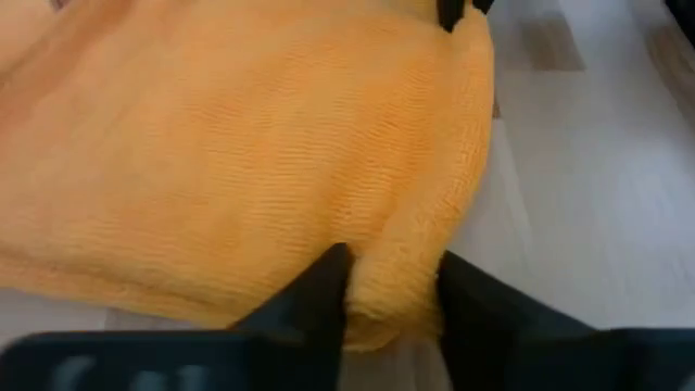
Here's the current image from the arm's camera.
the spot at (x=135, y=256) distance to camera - 100 millimeters
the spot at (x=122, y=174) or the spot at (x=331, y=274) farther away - the spot at (x=122, y=174)
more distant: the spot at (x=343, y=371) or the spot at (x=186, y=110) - the spot at (x=186, y=110)
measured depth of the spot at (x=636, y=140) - 130 millimeters
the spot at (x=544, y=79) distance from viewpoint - 142 millimeters
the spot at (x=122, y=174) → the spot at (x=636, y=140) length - 183 millimeters
